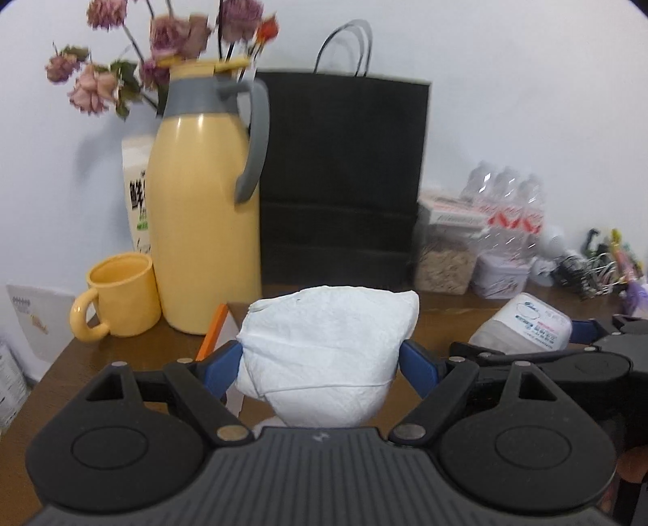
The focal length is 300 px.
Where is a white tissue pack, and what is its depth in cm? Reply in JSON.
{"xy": [328, 352], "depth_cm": 13.2}
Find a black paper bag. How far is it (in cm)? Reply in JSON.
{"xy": [344, 182], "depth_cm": 42.6}
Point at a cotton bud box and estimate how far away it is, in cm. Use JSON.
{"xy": [526, 319], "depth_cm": 17.6}
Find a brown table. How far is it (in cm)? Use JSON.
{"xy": [101, 356], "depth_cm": 28.1}
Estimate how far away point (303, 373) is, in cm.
12.6
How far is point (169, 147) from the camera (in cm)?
26.7
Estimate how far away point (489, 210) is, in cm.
50.0
